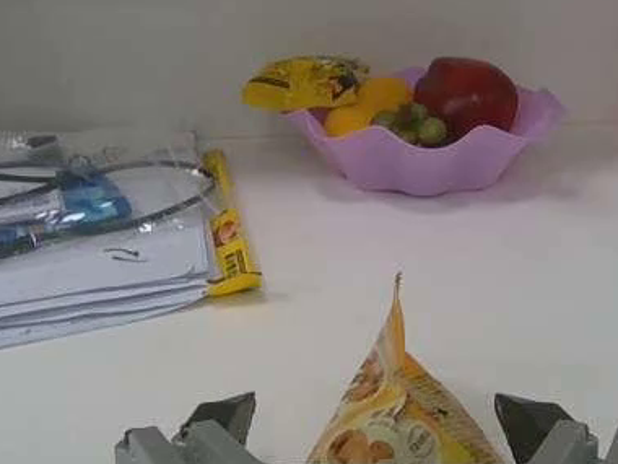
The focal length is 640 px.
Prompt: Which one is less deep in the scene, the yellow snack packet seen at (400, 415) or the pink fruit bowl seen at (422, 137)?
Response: The yellow snack packet.

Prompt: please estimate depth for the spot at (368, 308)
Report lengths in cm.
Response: 33.7 centimetres.

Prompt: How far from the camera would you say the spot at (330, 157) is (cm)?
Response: 47.3 centimetres.

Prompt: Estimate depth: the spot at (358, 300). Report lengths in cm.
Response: 34.4 centimetres.

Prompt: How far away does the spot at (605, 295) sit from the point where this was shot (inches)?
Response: 13.3 inches.

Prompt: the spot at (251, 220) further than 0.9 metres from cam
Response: No.

